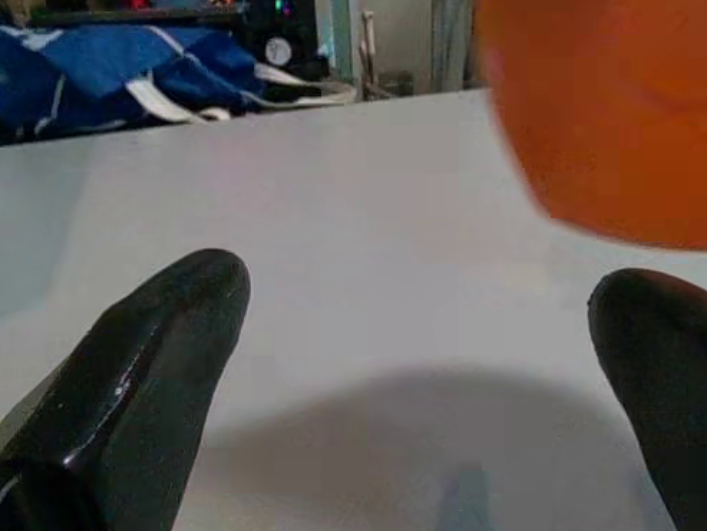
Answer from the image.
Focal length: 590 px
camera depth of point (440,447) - 9.4 in
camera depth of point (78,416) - 2.5 in
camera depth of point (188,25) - 42.5 in
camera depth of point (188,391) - 3.2 in
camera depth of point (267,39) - 43.1 in
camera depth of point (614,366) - 3.8 in
